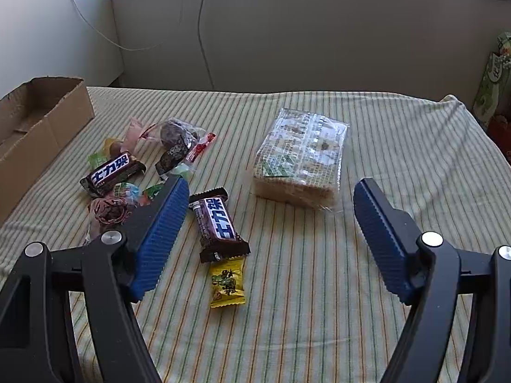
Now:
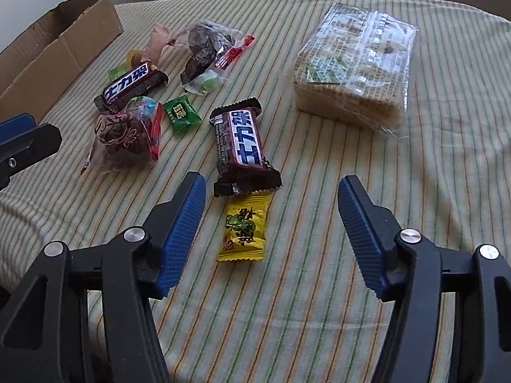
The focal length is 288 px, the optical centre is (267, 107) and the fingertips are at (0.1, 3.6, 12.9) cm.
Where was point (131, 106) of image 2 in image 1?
[118, 191]
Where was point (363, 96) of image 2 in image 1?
[306, 185]
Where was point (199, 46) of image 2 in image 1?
[171, 142]
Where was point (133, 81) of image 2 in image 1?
[116, 169]
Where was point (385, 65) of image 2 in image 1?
[322, 160]
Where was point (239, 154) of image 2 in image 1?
[218, 231]
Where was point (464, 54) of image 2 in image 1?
[389, 140]
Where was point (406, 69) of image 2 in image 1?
[338, 161]
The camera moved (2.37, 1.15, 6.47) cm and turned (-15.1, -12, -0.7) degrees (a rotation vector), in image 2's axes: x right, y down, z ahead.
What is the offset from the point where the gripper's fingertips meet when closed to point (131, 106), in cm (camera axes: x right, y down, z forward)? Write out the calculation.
Match in image 1: (118, 191)
Lens distortion: too large to triangulate
Estimated depth ≈ 22.7 cm
Right of the camera ≈ -11.7 cm
Down from the camera ≈ -0.1 cm
From the fingertips = (right, down, depth) − fingertips = (-11.7, -0.1, 22.7) − (0.1, 3.6, 12.9) = (-11.8, -3.7, 9.8) cm
If I closed now, would that point be between the fingertips? no
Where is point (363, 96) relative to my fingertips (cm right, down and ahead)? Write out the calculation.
Match in image 1: (306, 185)
Lens distortion: too large to triangulate
Estimated depth ≈ 17.7 cm
Right of the camera ≈ 6.1 cm
Down from the camera ≈ -0.7 cm
From the fingertips = (right, down, depth) − fingertips = (6.1, -0.7, 17.7) − (0.1, 3.6, 12.9) = (6.0, -4.3, 4.8) cm
If I closed now, would that point be between the fingertips? no
